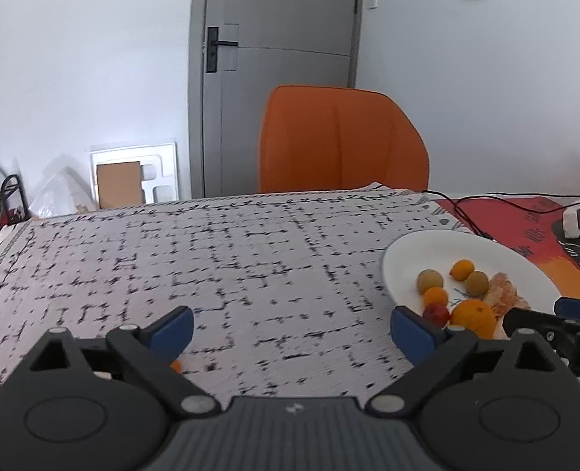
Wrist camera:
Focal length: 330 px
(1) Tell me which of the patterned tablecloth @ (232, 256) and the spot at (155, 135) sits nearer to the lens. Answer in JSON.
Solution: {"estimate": "patterned tablecloth @ (232, 256)"}
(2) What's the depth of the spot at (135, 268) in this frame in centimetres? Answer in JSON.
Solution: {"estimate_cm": 30.5}
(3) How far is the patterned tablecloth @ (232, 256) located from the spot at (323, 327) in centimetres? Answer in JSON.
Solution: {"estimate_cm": 13.0}
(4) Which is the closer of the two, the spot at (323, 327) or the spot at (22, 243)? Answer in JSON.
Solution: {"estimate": "spot at (323, 327)"}
